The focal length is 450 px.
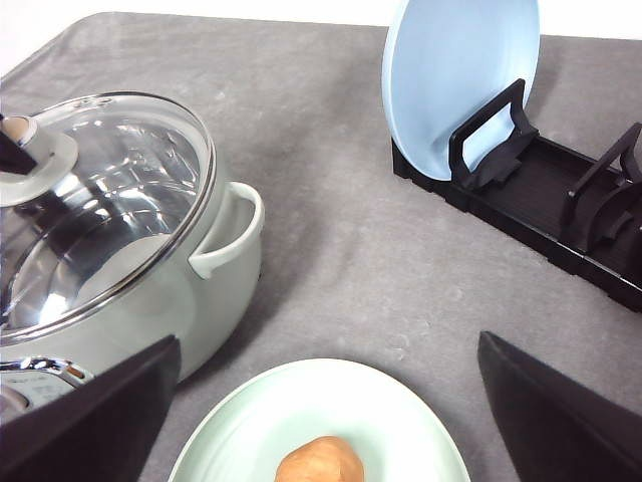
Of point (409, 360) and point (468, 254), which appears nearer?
point (409, 360)

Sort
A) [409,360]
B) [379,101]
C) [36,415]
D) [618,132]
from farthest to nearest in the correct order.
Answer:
1. [379,101]
2. [618,132]
3. [409,360]
4. [36,415]

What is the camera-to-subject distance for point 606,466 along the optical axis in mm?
76

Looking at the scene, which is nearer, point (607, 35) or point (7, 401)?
point (7, 401)

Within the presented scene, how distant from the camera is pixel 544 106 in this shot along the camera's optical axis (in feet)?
1.707

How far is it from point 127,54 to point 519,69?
2.036 ft

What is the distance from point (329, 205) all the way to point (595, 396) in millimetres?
396

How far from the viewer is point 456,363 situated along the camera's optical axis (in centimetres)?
35.3

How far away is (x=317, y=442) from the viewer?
0.284m

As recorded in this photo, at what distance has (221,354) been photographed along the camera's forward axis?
0.387 meters

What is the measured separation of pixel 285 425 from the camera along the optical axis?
0.338 metres

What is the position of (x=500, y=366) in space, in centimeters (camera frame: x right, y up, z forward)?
(4.1, -3.1, 11.1)

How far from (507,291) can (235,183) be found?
9.46 inches

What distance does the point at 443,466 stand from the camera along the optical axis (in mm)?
297

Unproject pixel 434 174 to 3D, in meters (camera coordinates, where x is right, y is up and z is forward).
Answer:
(0.099, 0.062, 0.427)

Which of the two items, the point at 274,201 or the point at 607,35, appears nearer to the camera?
the point at 274,201

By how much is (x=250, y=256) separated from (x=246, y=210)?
0.038m

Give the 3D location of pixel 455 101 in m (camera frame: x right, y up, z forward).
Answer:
(0.122, 0.133, 0.440)

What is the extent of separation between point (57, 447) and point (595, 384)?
0.353 metres

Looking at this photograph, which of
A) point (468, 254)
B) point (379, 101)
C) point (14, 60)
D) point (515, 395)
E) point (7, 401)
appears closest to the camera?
point (515, 395)

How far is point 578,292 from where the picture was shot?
37.4cm

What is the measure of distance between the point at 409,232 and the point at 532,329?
0.138 metres

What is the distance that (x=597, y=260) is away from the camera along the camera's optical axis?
0.365 metres
